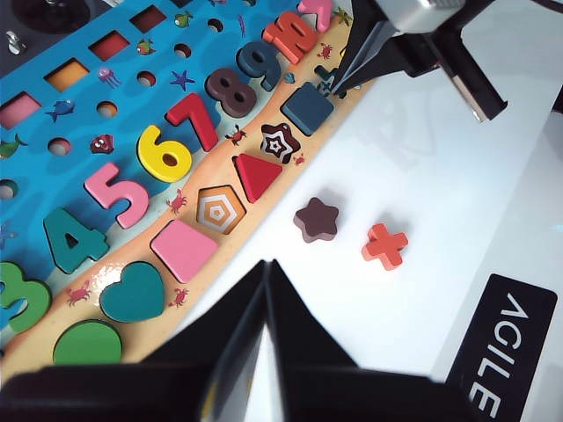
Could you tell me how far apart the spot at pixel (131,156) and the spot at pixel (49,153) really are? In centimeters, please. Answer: About 5.2 centimeters
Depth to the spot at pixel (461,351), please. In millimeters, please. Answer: About 369 millimeters
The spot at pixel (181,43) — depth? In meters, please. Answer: About 0.343 meters
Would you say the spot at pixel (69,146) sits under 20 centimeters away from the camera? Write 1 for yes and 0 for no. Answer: 0
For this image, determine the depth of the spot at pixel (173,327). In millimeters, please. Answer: About 280 millimeters
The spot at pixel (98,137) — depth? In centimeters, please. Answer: About 29.2 centimeters
